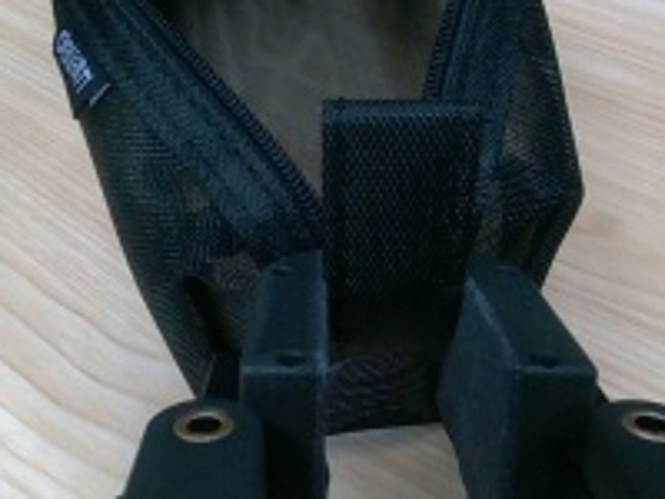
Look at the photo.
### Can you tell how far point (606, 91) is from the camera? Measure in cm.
21.9 centimetres.

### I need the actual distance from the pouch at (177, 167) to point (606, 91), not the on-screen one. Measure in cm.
16.7 centimetres.

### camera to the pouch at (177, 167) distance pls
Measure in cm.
9.2 centimetres.

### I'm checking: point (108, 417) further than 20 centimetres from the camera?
No.

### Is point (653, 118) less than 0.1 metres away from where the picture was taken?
No.

